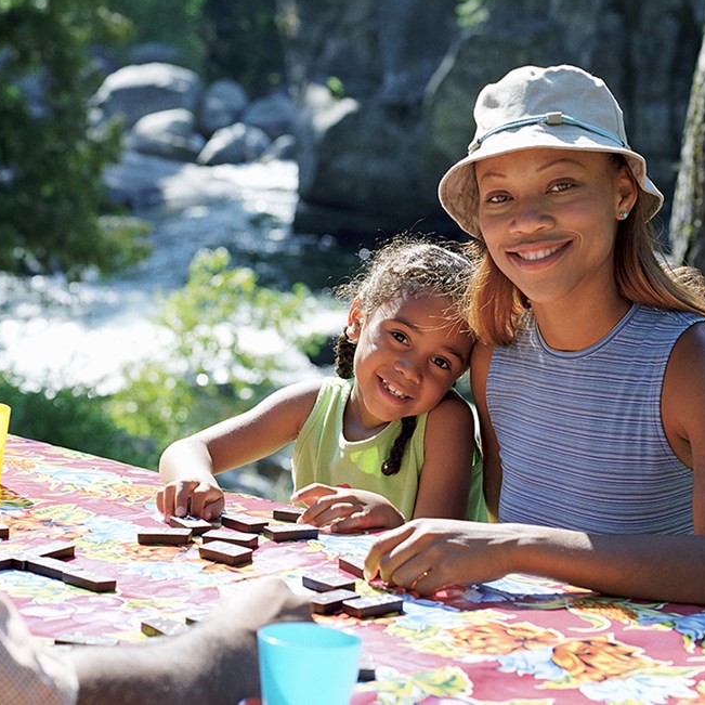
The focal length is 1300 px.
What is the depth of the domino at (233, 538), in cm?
221.1
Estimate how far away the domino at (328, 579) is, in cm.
198.0
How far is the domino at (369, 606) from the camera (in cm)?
188.0
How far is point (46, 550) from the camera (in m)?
2.086
